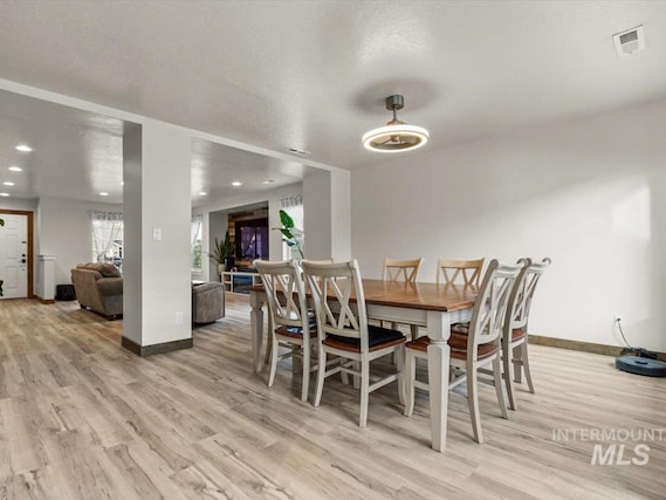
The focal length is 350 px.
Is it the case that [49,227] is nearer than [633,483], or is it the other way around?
[633,483]

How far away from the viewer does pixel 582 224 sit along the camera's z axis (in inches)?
143

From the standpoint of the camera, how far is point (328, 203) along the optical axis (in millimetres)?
5551

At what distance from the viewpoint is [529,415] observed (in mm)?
2167

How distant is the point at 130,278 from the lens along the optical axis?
3.50 m

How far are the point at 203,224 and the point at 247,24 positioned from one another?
8.13 m

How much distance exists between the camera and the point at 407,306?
190 centimetres

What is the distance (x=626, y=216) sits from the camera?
339cm

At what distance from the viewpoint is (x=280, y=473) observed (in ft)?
5.14

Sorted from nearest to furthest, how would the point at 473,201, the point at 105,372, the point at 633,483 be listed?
the point at 633,483 → the point at 105,372 → the point at 473,201

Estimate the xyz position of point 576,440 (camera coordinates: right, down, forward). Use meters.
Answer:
(1.26, 0.99, 1.88)

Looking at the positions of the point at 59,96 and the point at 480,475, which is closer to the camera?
the point at 480,475

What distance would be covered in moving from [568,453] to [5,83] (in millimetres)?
4384

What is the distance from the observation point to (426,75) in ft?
8.98

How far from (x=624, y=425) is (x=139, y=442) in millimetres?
2656

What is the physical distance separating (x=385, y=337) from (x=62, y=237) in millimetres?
8332

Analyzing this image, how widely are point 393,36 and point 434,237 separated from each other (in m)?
2.91

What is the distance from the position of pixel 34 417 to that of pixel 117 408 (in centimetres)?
44

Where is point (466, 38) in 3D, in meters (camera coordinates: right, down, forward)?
(0.85, -1.35, 2.28)

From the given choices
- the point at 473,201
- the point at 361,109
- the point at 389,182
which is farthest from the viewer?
the point at 389,182

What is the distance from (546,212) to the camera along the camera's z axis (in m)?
3.85

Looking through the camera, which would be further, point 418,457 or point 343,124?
point 343,124

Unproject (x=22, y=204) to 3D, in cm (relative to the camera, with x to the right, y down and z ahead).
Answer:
(-694, -102, 768)
